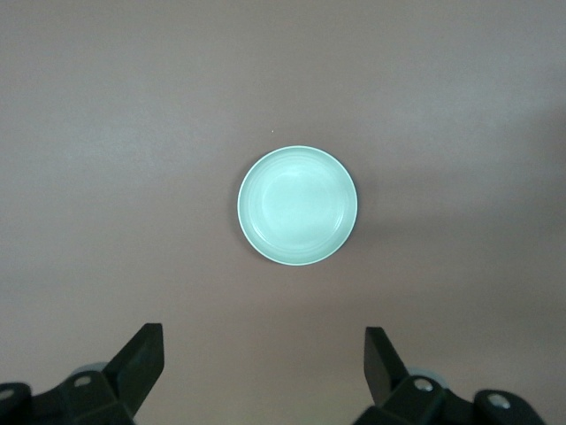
true width of the green plate at (297, 199): 17.9 centimeters
